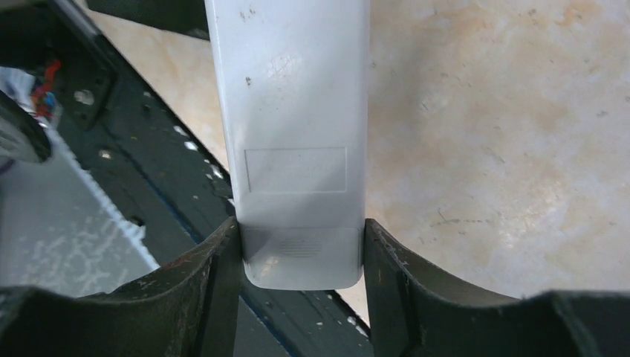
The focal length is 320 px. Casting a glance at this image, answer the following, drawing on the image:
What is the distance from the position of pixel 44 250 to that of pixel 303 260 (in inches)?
15.46

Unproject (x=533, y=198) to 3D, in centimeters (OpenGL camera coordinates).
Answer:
(11.8, -0.9, -17.2)

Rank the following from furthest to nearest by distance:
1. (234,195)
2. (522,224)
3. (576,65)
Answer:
(522,224)
(576,65)
(234,195)

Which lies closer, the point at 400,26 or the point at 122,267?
the point at 400,26

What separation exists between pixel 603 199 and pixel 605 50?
7.2 cm

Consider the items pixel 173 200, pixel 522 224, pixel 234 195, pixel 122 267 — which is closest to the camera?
pixel 234 195

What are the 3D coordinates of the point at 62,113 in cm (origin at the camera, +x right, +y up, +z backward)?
(-25.4, 6.7, -31.8)

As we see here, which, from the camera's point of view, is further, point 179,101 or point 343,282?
point 179,101

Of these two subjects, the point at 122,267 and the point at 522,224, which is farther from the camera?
the point at 122,267

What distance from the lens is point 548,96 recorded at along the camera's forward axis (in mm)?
162

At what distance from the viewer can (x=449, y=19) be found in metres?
0.175

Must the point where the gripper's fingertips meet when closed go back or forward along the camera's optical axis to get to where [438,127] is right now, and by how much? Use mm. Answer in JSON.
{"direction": "forward", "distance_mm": 37}

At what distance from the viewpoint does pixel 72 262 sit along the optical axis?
1.148 ft

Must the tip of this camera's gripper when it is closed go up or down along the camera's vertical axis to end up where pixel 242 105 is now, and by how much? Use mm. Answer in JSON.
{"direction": "up", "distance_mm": 47}

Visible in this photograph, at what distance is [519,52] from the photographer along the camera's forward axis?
0.539 feet

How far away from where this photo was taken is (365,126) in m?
0.114

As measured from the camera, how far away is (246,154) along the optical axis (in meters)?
0.118

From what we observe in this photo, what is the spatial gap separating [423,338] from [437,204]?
0.136m

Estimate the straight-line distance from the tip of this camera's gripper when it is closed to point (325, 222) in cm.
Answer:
2.3

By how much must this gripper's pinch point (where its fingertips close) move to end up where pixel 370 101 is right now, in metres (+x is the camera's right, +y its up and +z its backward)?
(0.038, 0.070, -0.050)

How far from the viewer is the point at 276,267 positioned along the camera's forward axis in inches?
5.42

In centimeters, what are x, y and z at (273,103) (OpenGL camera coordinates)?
(-1.4, 2.7, -11.0)

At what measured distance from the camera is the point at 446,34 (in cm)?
17.6

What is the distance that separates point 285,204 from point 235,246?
0.024 m

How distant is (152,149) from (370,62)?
200 mm

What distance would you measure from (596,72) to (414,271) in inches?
5.85

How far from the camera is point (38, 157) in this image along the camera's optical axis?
0.272 feet
